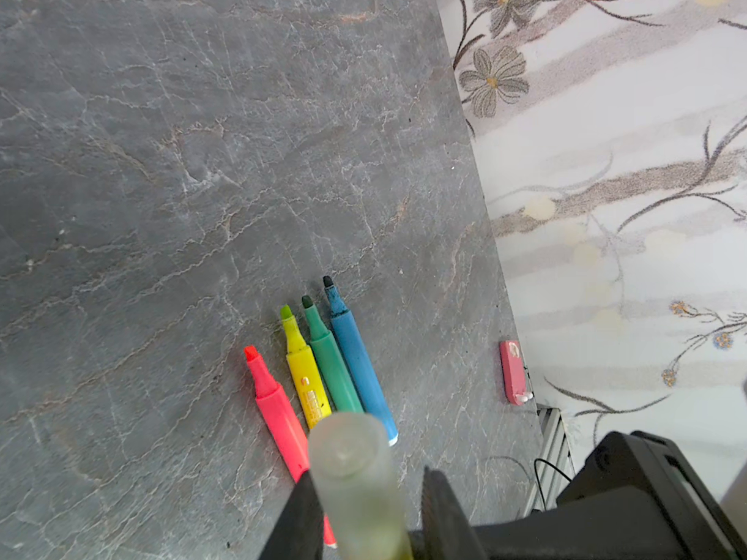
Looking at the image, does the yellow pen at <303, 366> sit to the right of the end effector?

nope

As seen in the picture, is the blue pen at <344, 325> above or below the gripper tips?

above

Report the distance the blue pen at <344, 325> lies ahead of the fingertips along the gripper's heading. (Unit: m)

0.162 metres

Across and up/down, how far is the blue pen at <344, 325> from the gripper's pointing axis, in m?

0.018 metres left and 0.074 metres down

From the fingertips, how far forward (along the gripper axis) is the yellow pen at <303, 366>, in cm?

12.2 centimetres

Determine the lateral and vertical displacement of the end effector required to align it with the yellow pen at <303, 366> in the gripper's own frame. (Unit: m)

0.039 metres left and 0.072 metres down

